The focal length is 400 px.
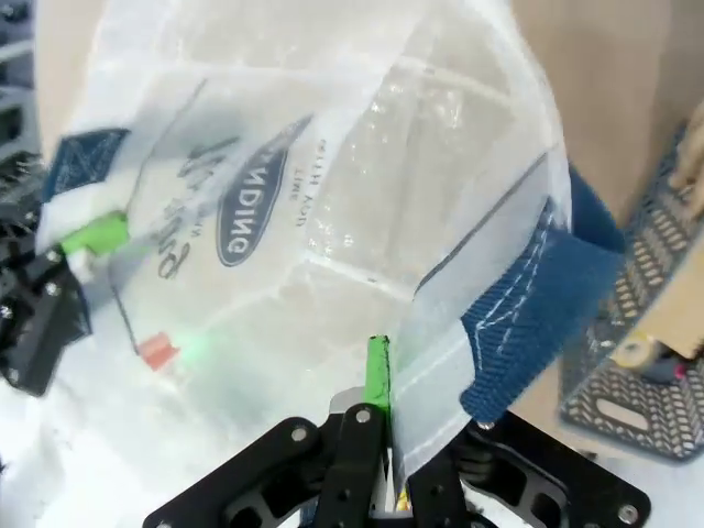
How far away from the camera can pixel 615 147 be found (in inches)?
9.76

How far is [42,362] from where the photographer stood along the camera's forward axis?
13.9 centimetres

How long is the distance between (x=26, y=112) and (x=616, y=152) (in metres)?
2.083

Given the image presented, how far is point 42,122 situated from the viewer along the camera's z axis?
0.491m

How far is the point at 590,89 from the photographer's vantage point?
23.3cm

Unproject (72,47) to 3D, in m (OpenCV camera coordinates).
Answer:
(-0.406, -0.324, 0.404)

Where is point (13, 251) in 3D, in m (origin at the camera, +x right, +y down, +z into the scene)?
(-0.177, -0.011, 0.153)

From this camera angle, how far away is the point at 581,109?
24.3 cm

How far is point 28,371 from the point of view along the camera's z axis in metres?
0.130

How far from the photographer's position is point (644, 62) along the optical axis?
20.6cm

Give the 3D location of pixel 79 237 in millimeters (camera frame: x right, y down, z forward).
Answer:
(-139, -18, 169)

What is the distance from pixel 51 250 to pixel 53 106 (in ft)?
1.708

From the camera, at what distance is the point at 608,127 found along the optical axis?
0.242 m

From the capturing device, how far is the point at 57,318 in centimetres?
14.9
